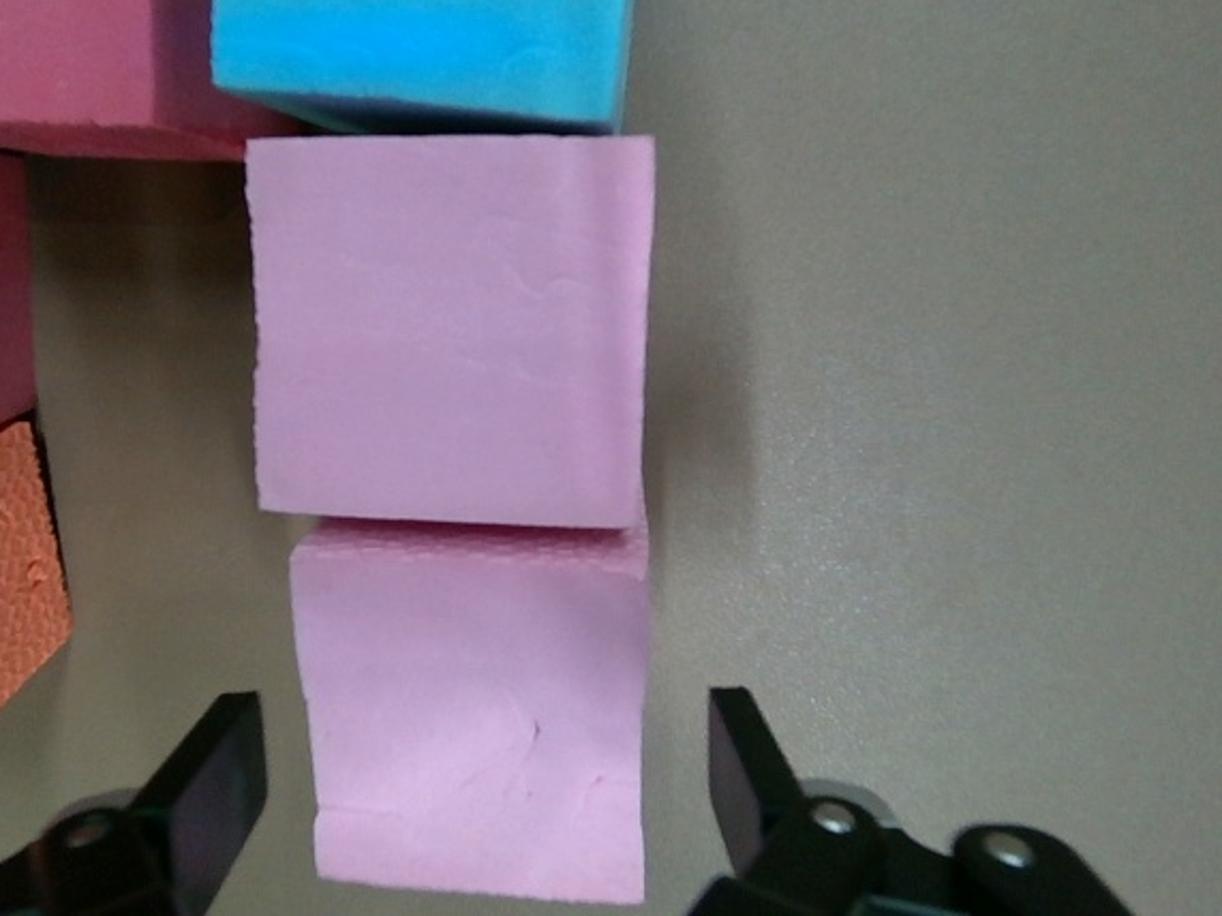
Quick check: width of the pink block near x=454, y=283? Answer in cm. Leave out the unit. 5.9
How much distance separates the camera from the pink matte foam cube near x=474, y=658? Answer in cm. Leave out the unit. 13.8
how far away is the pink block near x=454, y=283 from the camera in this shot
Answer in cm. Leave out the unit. 12.5
